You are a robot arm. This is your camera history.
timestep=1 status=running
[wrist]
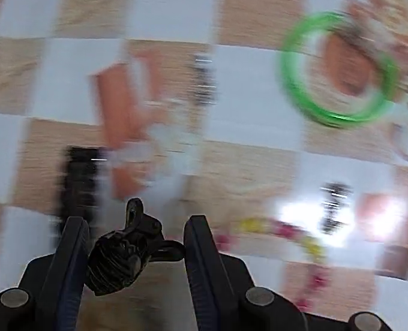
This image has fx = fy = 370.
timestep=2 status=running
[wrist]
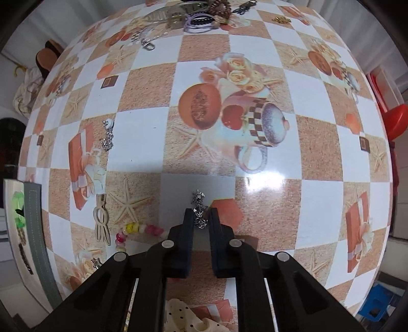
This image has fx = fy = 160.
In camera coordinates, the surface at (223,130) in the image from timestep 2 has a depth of 135 mm.
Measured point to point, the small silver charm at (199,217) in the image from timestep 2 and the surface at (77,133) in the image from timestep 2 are 183 mm apart.
